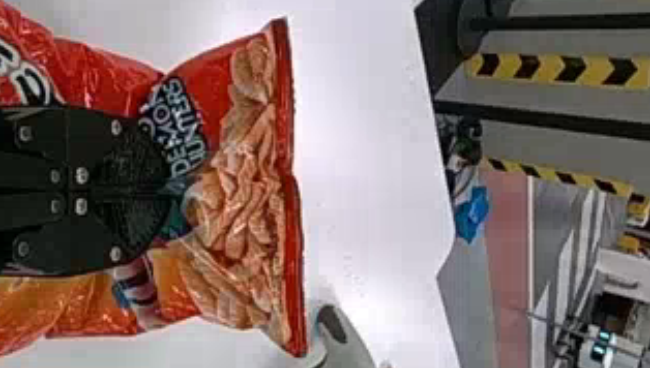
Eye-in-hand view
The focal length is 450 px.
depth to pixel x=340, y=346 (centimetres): 43.6
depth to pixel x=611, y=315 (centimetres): 914.6
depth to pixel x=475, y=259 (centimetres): 321.2
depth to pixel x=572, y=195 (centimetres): 537.8
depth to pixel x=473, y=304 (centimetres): 342.9
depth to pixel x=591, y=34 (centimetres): 218.7
